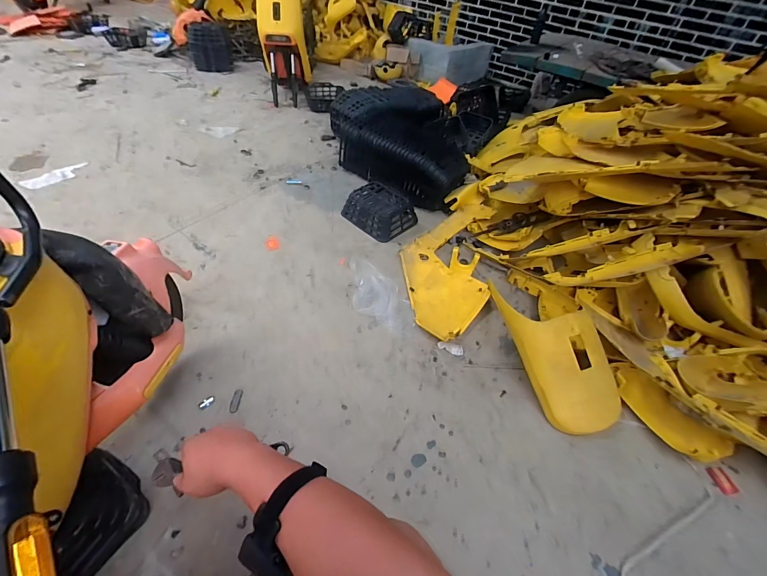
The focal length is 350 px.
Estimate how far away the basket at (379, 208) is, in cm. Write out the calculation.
Opposite edges: (352, 191), (407, 230)
Actual size ≈ 32.2 cm
Size in pixels = √((407 − 352)² + (230 − 191)²) = 67 px
Distance = focal length × actual size / size in pixels = 350 × 32.2 / 67 = 168.2 cm
